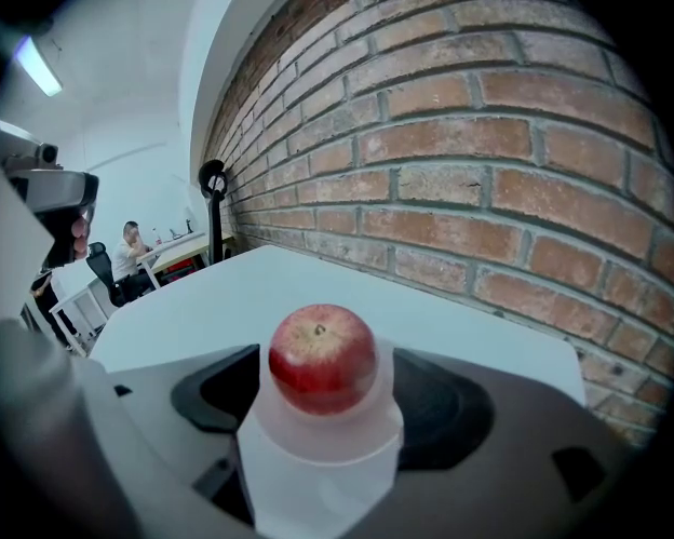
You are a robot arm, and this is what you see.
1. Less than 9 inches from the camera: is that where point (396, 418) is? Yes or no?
Yes.
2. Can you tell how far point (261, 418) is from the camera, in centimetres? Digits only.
10.6
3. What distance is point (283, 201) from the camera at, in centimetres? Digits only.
42.9
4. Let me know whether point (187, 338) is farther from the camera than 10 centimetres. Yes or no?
Yes.
